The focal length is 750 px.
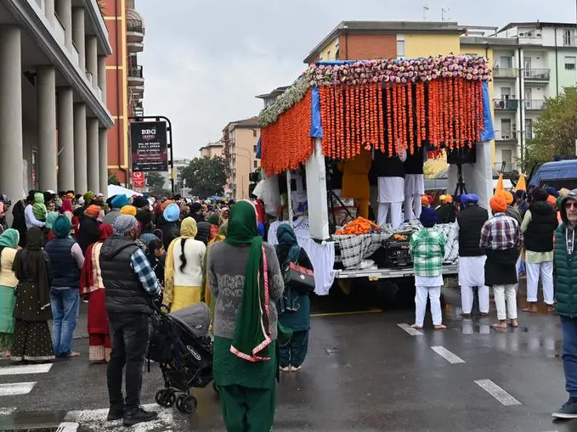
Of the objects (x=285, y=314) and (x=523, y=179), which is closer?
(x=285, y=314)

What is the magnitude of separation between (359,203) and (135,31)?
40.1 meters

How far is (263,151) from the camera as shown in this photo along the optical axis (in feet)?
58.6

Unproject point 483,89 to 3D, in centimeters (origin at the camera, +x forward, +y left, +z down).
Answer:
(1213, -315, -205)

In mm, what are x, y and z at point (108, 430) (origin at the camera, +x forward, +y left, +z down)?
(6416, 1553, 1853)

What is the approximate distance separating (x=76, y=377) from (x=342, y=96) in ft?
20.0

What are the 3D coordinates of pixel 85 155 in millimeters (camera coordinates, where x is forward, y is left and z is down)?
(27516, 7560, -2245)

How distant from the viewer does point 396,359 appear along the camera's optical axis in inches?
347

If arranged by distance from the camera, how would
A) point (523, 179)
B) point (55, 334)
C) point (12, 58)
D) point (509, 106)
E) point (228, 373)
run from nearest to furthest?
point (228, 373) → point (55, 334) → point (12, 58) → point (523, 179) → point (509, 106)

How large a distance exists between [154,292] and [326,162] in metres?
8.42

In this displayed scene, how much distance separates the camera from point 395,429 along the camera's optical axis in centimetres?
622

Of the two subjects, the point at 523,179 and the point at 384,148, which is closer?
the point at 384,148

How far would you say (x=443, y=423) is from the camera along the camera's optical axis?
6.31 m

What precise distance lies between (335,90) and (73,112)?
1818 centimetres

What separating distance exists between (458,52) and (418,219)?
170ft

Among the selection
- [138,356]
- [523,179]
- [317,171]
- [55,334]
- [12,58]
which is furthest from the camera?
[523,179]

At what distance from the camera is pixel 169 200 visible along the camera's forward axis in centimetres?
1700

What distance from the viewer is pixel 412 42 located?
62.1 metres

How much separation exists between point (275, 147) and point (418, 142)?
429 cm

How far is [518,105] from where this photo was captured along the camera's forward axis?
70.9 meters

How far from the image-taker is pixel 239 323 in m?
5.14

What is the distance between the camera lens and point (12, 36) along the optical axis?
618 inches

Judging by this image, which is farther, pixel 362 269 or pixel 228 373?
pixel 362 269
